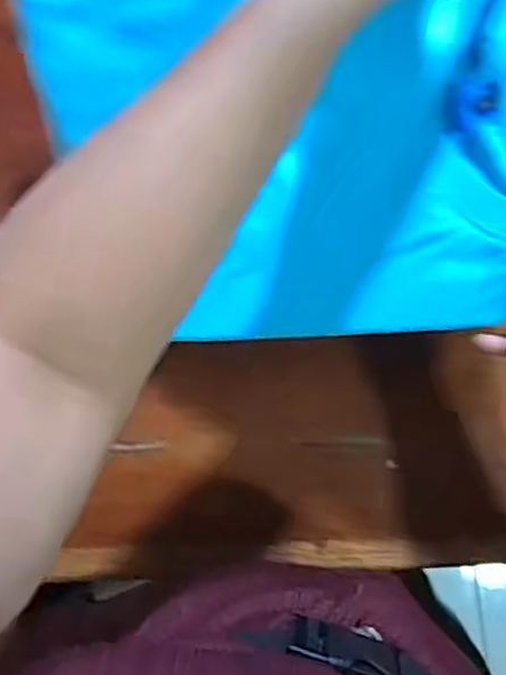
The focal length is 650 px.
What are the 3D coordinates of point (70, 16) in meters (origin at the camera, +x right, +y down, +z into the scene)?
(-0.120, -0.211, 0.421)

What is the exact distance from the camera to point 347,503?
18.73 inches

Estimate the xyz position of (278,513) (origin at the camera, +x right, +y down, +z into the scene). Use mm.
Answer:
(19, 124, 477)

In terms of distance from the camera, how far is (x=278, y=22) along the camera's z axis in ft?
0.871

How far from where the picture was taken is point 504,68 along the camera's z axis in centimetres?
34.0

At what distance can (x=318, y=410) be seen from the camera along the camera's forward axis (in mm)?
490

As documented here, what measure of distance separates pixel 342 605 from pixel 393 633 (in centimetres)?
2.9

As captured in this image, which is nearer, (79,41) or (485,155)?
(485,155)

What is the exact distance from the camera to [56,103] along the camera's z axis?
17.25 inches

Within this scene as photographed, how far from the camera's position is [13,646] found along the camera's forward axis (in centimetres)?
20.4

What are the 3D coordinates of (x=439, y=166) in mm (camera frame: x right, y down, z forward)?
(106, -97, 361)

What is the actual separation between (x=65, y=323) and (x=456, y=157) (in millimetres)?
232

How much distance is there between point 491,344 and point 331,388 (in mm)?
155

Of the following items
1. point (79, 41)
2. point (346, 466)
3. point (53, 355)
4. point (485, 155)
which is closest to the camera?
point (53, 355)

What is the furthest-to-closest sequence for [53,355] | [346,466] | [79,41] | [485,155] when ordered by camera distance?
[346,466] → [79,41] → [485,155] → [53,355]

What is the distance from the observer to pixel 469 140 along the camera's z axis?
0.352 meters

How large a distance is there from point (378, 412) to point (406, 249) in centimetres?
15.5

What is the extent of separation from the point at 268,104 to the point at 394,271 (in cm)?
14.4

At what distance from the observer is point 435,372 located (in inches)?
19.17

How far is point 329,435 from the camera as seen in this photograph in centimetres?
48.7

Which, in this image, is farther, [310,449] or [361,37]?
[310,449]

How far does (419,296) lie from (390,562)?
20.1 centimetres

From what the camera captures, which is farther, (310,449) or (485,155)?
(310,449)
